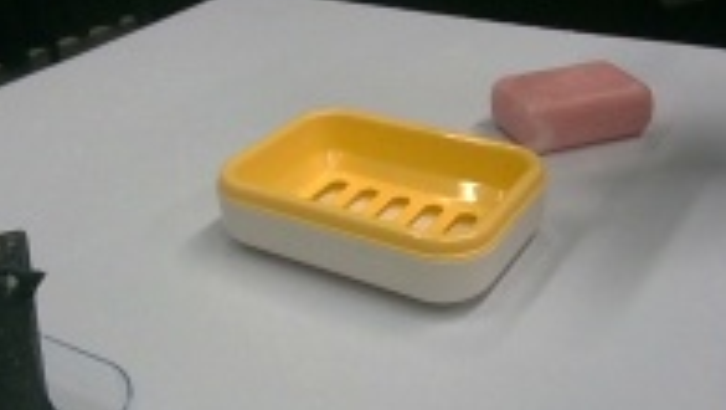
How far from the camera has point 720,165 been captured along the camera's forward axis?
16.65 inches

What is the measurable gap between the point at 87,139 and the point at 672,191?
33.1 cm

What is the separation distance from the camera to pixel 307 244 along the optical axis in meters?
0.337

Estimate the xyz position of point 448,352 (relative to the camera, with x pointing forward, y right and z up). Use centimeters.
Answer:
(30.2, 3.2, -5.5)

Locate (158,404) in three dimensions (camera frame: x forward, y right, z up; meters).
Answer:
(0.283, -0.073, -0.071)

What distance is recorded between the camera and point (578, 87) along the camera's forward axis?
1.459 ft

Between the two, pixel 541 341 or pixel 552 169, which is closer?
pixel 541 341

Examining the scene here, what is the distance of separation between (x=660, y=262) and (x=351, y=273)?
5.25 inches

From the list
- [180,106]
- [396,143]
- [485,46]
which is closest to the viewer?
[396,143]

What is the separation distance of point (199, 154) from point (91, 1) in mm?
1783

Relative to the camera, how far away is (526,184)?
13.35 inches

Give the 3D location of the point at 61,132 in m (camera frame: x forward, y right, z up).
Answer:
(0.496, -0.184, 0.044)

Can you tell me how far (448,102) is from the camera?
1.681 ft

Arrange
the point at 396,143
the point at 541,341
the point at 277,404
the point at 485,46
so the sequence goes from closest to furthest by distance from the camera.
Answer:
the point at 277,404, the point at 541,341, the point at 396,143, the point at 485,46

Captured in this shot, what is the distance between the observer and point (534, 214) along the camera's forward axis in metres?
0.346

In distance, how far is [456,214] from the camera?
1.204 ft

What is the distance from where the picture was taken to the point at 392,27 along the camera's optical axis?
64.9cm

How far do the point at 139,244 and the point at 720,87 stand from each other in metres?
0.368

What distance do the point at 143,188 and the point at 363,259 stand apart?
16.0 cm

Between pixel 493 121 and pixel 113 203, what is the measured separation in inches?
8.71

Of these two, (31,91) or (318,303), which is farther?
(31,91)

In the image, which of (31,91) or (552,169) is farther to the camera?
(31,91)

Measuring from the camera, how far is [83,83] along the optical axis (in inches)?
22.29
